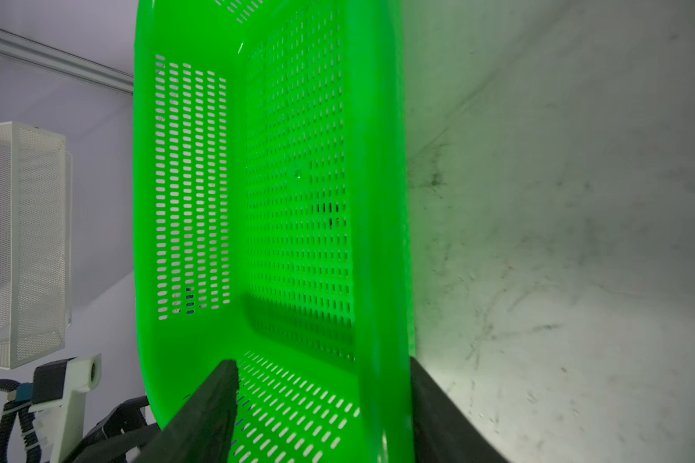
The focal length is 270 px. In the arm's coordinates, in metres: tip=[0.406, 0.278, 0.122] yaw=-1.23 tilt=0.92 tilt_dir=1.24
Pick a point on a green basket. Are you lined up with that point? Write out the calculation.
Green basket: at (270, 189)
Going straight down, the gripper lands at: (425, 312)
Gap right in the picture ≈ -0.121 m
Gap up in the picture ≈ 0.082 m
Picture right, in the arm's axes = (cos(yaw), sin(yaw)) = (cos(-1.23), sin(-1.23)) = (0.334, -0.942)
Picture up, in the arm's axes = (-sin(yaw), cos(yaw)) = (0.942, 0.334)
Move = gap right · picture right + gap up · picture up = -0.121 · (0.334, -0.942) + 0.082 · (0.942, 0.334) = (0.037, 0.141) m
Target = tip + move = (0.406, 0.278) + (0.037, 0.141) = (0.443, 0.419) m
Length of the move = √(0.037² + 0.141²) = 0.146 m
Lined up (within 0.02 m)? 0.146 ≥ 0.02, so no
